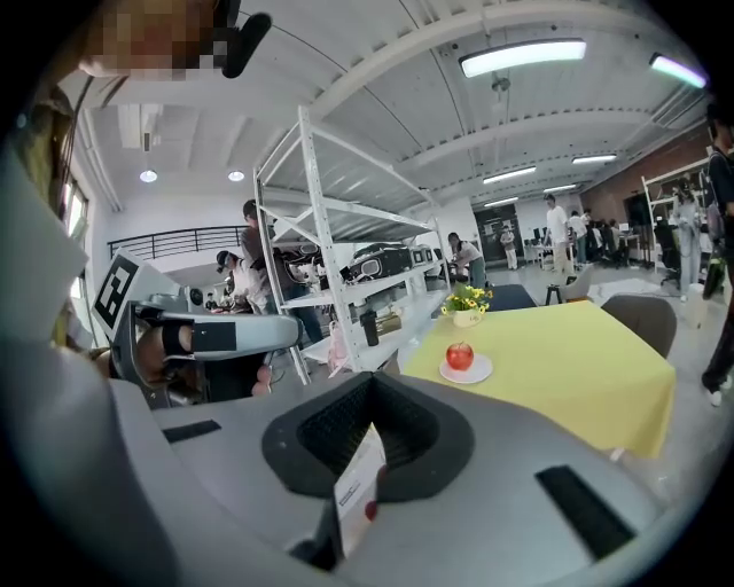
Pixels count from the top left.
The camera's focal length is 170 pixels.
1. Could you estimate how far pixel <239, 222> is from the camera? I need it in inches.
It's 196in away.
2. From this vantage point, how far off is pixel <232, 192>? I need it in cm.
Roughly 454cm from the viewpoint.
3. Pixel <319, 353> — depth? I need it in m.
Its depth is about 1.02m.
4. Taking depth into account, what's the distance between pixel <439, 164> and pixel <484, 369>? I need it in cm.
I'd say 385cm.
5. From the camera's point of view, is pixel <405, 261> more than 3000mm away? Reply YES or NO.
NO
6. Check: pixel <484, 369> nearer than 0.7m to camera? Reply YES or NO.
YES
